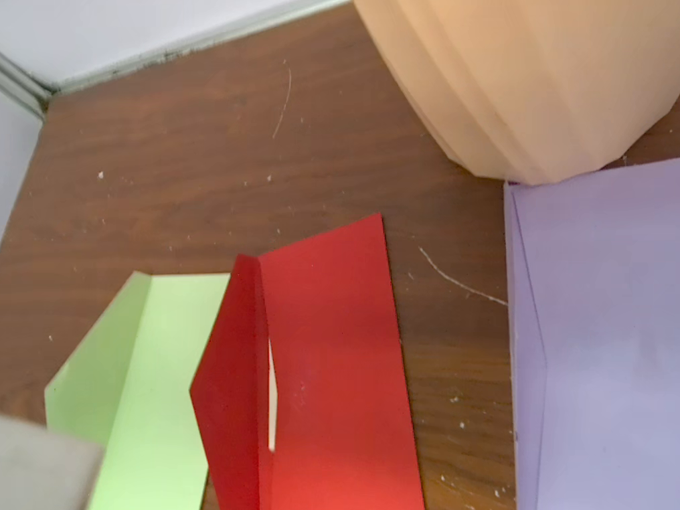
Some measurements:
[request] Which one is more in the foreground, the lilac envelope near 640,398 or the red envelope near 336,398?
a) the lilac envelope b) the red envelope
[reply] a)
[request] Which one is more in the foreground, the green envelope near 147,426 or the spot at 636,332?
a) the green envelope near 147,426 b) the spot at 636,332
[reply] b)
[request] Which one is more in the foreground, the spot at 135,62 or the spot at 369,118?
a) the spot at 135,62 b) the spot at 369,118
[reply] b)
